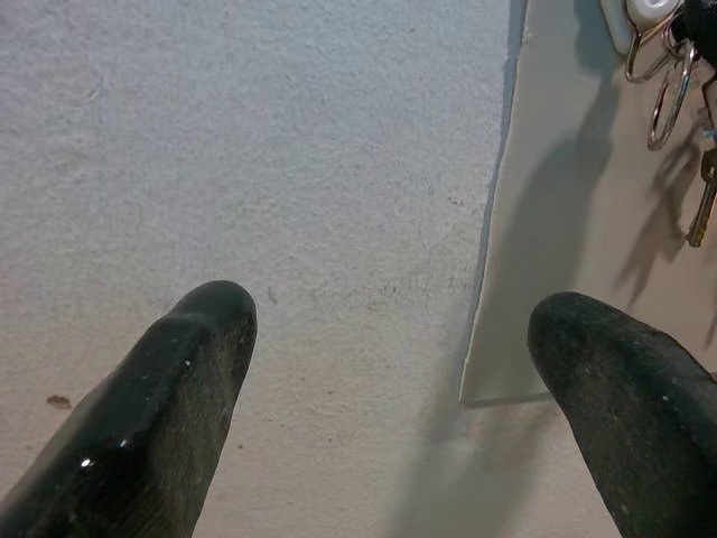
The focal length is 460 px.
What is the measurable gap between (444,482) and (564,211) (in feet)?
0.56

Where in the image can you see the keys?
(673,90)

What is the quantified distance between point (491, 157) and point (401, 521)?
0.706 feet

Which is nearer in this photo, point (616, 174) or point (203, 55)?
point (203, 55)

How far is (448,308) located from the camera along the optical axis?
22.4 cm

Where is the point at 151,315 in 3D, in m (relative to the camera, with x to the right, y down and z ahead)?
(-0.088, 0.019, 0.186)

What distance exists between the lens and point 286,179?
0.18 metres

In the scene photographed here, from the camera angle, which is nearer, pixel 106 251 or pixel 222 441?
pixel 222 441

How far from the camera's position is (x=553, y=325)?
0.311 feet

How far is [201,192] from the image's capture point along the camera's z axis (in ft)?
0.57

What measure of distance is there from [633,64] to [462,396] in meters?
0.18

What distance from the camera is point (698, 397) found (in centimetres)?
6.2

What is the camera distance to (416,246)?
0.21 meters

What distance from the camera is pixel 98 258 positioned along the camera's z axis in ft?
0.57

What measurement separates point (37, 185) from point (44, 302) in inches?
1.79

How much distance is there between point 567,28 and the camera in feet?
0.61

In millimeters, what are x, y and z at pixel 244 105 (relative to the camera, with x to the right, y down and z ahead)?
(-44, -59, 165)

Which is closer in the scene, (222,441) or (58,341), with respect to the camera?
(222,441)

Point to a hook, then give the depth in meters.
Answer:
(638,19), 0.191 meters
